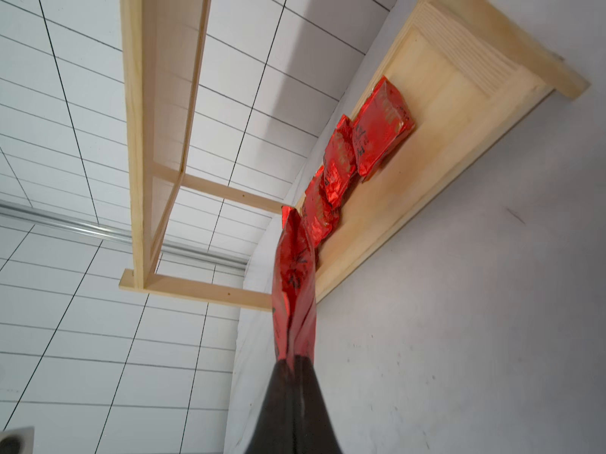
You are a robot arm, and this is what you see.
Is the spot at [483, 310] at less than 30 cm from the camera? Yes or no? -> Yes
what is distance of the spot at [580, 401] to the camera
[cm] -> 11.2 cm
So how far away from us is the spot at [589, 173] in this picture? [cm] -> 12.7 cm
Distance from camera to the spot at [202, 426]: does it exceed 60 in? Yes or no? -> No
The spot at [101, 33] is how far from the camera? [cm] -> 38.4 cm
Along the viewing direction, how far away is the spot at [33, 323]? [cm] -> 56.9 cm
